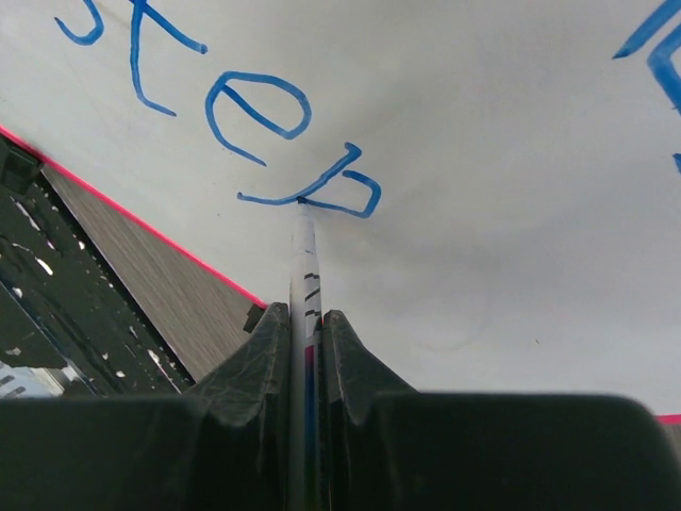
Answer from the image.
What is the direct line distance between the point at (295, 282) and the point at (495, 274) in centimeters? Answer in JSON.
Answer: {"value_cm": 7.3}
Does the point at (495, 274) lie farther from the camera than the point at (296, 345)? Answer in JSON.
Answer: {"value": true}
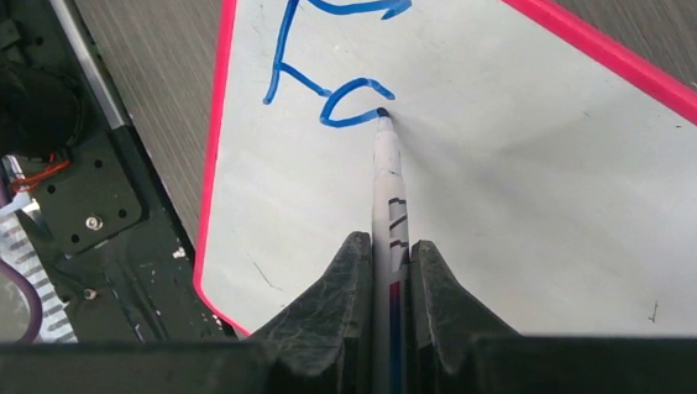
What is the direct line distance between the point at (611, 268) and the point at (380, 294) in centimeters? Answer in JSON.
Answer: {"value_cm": 9.4}
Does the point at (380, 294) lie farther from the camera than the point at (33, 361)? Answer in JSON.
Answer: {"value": true}
